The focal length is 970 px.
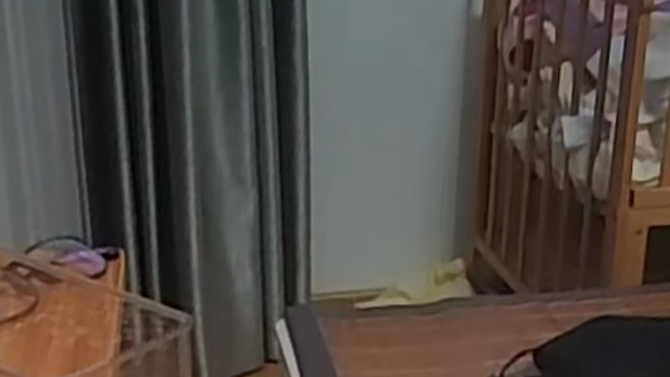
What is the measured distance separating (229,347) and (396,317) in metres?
0.778

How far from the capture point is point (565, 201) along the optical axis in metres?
1.660

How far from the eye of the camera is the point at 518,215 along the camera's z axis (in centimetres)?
183.5

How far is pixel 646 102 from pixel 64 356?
1.051 m

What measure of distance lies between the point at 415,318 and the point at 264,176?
2.553ft

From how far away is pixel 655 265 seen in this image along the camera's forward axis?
144.0 cm

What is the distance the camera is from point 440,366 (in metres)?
1.221

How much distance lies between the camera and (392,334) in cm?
128.1

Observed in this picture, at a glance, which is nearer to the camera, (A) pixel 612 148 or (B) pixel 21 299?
(B) pixel 21 299

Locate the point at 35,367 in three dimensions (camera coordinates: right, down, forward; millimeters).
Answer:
(-161, 97, 533)

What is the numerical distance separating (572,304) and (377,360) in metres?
0.293

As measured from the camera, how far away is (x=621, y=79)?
1.383 metres

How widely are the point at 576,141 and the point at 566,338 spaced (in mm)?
387

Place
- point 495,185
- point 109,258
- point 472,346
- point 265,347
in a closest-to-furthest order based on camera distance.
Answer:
point 109,258 < point 472,346 < point 495,185 < point 265,347

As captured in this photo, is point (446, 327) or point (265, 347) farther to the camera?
point (265, 347)

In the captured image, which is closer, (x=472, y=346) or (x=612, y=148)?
(x=472, y=346)

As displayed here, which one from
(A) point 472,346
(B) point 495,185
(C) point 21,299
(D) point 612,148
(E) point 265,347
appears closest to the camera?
(C) point 21,299

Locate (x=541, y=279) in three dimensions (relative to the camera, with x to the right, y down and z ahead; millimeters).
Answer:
(395, 175, 1845)

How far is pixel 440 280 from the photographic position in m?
2.077

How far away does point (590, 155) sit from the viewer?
1.440 metres

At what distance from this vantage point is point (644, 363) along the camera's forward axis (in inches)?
45.11

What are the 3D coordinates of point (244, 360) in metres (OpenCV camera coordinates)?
(-0.190, 0.362, 2.063)

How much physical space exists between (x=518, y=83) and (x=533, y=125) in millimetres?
83
